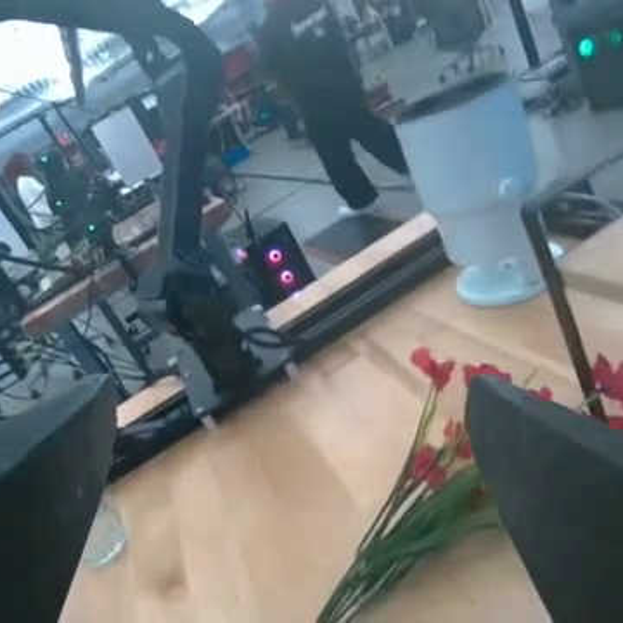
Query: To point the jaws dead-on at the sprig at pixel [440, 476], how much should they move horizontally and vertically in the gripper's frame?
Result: Right: 11.2 cm, then down: 16.7 cm.
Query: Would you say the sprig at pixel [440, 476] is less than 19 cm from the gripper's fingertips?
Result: No.
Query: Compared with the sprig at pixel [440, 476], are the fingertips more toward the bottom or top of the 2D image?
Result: Top.
